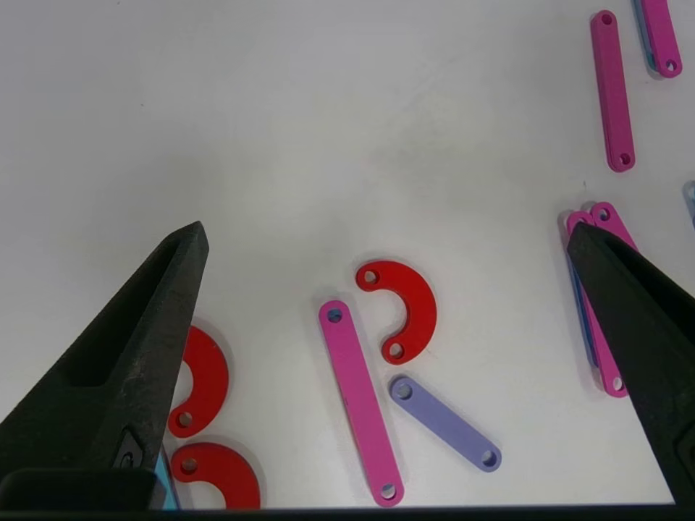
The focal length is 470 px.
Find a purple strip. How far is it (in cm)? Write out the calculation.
Pixel: (444, 422)
Endpoints: (391, 380), (499, 466)
Apparent span = sqrt((499 - 391)**2 + (466 - 380)**2) = 138 px
Real span ~ 9.1 cm
Depth = focal length * real span / apparent span = 470 * 9.1 / 138 = 31.0 cm
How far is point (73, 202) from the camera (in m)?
0.29
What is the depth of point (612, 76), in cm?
35.3
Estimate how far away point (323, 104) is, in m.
0.32
